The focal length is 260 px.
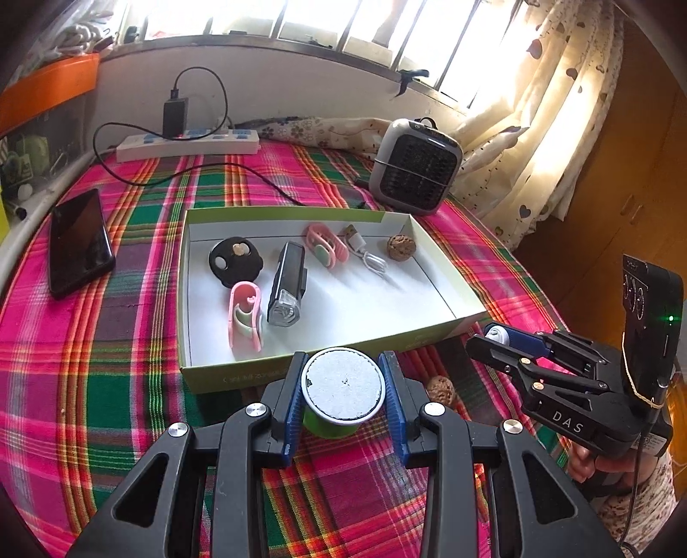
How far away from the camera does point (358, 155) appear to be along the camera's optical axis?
1.690 feet

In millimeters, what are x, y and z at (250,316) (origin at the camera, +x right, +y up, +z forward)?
(-60, -16, 165)

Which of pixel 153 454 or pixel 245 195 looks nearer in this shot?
pixel 153 454

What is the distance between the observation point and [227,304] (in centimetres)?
18.1

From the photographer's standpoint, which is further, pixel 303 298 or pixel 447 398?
pixel 303 298

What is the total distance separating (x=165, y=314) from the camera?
15.9cm

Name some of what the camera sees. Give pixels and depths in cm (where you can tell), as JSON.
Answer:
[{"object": "phone", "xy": [79, 242]}, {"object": "black lamp", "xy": [287, 283], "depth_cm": 17.7}, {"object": "green-and-white box", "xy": [351, 315], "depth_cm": 21.2}, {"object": "white cable", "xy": [365, 253]}, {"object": "walnut", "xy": [441, 389], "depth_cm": 16.3}, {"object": "black disc", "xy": [234, 259], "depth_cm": 18.5}]

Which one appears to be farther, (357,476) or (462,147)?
(462,147)

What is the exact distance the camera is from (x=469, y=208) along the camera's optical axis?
0.741m

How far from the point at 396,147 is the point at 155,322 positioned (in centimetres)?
33.6

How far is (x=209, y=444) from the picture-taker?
0.064m

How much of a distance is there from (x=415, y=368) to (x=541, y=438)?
0.163 metres

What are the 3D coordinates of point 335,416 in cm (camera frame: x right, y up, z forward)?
(-0.3, -4.5, 8.9)

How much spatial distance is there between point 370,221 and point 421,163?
135 millimetres

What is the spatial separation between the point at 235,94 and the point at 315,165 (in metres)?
0.238

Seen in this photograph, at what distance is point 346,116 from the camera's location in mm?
496

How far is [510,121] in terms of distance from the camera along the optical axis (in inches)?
18.05

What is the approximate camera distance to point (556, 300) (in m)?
0.816
